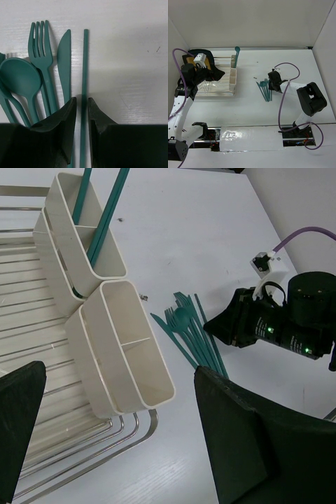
Determine if the cream cups near x=137, y=364 is positioned left of the end effector. Reply YES or NO.
Answer:
NO
Compute the distance along the gripper's forward axis from the finger tips to the cream cups near x=137, y=364. (Unit: cm)
Answer:
Roughly 8.6 centimeters
